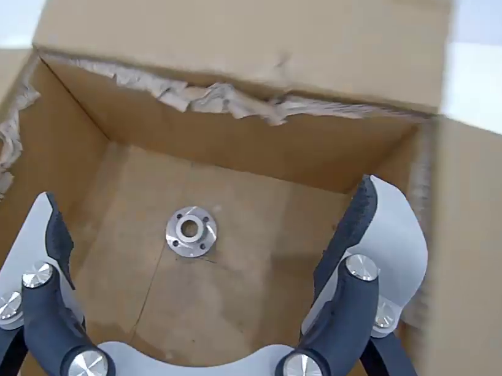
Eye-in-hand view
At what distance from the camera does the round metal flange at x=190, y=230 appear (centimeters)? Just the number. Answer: 32
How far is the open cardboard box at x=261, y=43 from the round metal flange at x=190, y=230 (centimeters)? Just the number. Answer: 20
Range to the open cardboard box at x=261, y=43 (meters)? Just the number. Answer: 0.20
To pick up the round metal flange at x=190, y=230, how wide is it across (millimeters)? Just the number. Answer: 56
